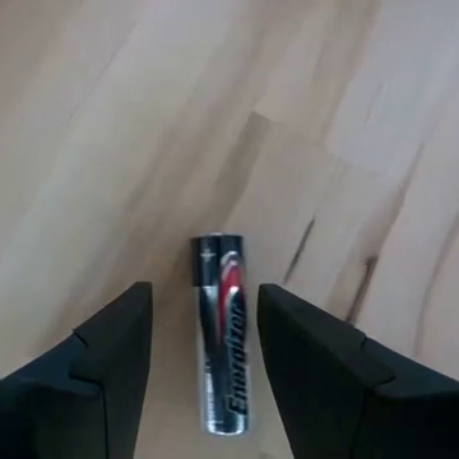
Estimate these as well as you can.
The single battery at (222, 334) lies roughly 0.4 inches from the fingertips.
